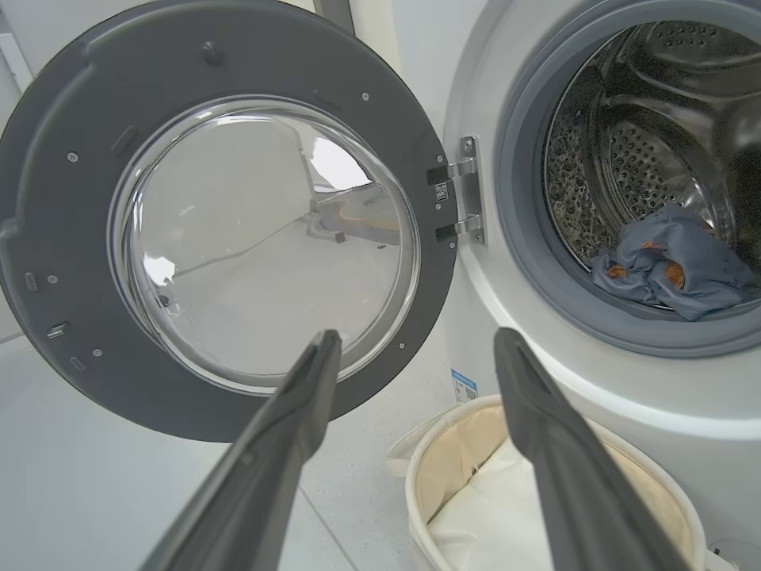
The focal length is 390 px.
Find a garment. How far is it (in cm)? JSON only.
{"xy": [674, 268], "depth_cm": 43.8}
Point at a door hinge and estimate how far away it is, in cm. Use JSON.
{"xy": [460, 171], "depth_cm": 50.2}
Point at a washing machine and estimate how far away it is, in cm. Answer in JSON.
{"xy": [255, 195], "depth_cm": 40.4}
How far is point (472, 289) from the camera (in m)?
0.59
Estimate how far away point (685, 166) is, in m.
0.61
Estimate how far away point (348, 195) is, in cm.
44.4
